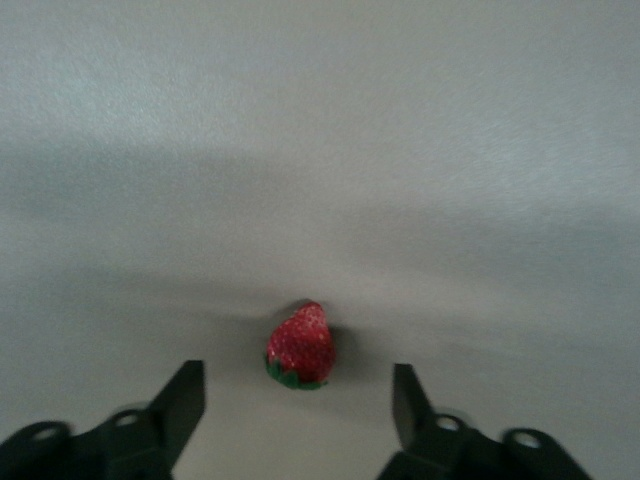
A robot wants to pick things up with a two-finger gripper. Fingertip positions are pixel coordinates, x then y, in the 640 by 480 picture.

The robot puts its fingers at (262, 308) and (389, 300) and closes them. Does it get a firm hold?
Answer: No

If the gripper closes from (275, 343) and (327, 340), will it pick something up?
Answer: No

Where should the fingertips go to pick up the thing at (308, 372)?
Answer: [[247, 332], [360, 352]]

